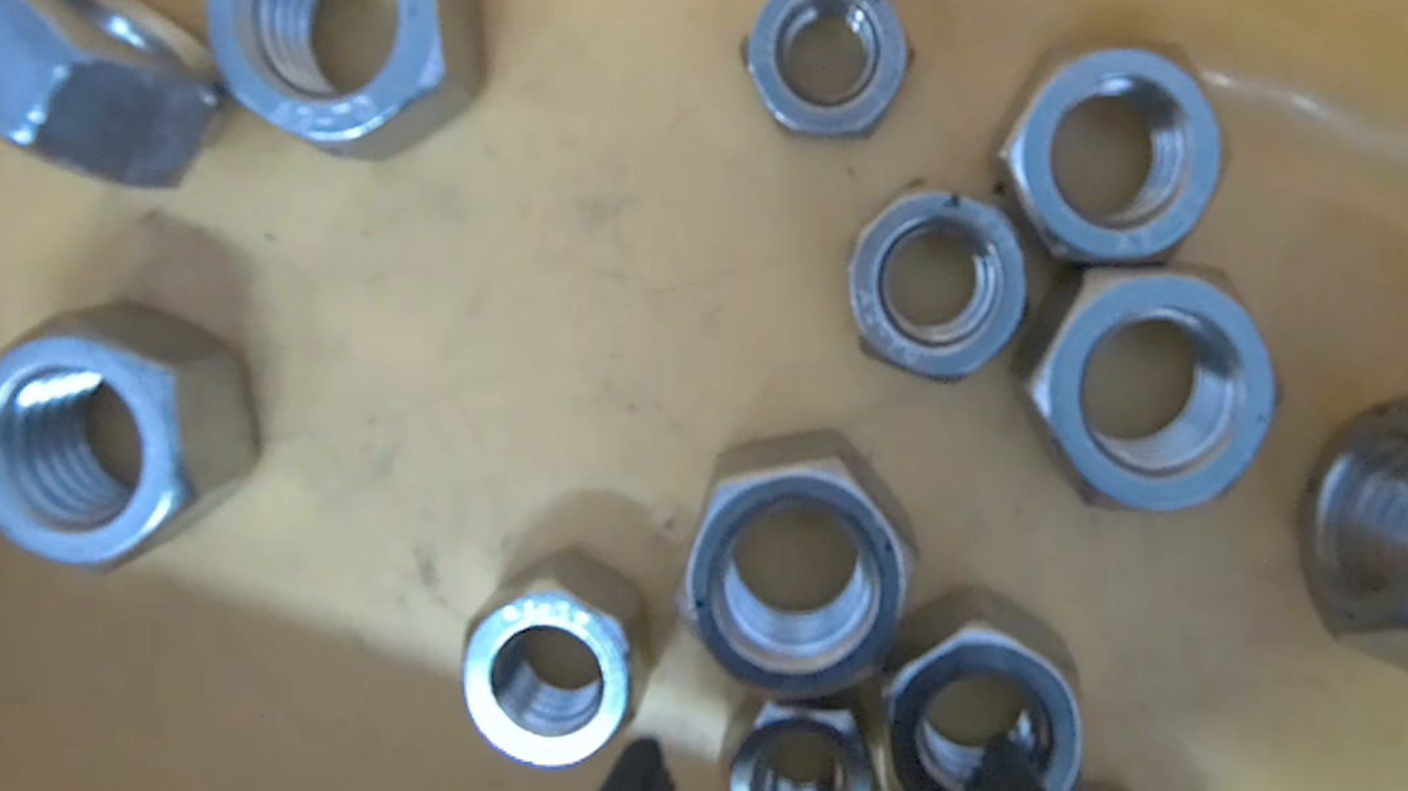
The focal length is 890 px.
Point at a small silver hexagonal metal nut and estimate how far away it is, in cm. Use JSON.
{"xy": [553, 718], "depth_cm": 10.1}
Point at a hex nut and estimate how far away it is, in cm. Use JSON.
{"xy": [84, 520], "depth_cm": 9.6}
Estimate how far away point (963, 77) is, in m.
0.098
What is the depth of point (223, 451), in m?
0.100
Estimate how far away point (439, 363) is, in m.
0.102
